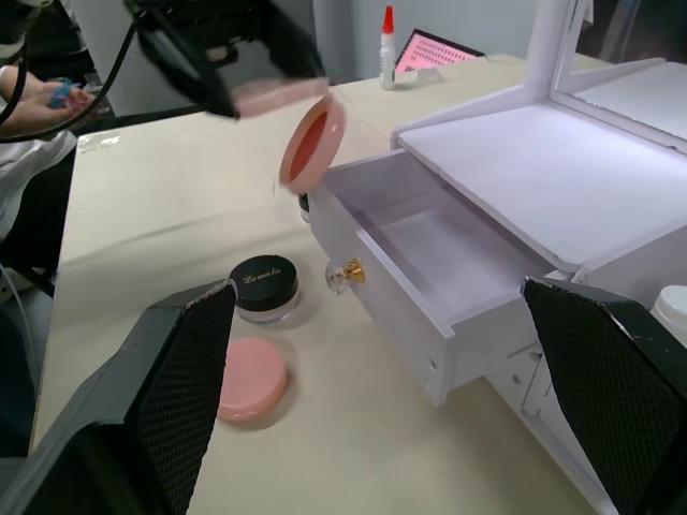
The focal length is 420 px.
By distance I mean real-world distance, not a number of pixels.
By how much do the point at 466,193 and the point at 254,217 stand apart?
0.26 meters

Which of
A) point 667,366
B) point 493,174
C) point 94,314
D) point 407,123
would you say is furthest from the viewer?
point 94,314

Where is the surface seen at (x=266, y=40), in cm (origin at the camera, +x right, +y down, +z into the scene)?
(-4.8, -12.9, 25.7)

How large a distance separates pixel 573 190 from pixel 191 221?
0.35 metres

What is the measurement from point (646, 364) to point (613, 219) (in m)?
0.15

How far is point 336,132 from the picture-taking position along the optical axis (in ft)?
0.75

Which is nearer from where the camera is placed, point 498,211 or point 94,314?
point 498,211

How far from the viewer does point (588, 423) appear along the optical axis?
7.7 cm

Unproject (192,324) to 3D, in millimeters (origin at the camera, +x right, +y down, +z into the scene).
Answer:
(-27, 13, 74)

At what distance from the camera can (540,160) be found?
0.24 metres

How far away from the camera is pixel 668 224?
0.595ft

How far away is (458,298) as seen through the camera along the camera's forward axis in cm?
22.2

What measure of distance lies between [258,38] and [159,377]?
0.813 ft

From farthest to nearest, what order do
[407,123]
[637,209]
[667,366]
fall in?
[407,123] → [637,209] → [667,366]

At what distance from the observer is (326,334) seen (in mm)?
307

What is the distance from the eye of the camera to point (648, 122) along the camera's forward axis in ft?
0.85

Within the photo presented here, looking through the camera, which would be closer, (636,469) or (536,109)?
(636,469)

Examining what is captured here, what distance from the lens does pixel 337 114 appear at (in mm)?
228

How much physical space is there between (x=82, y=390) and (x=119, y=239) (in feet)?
1.32

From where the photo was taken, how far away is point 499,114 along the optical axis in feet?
0.98

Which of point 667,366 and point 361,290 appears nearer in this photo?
point 667,366

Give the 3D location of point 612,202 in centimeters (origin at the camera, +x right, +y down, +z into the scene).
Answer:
(13.1, -2.4, 20.5)

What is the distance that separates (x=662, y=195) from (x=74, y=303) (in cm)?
41.3
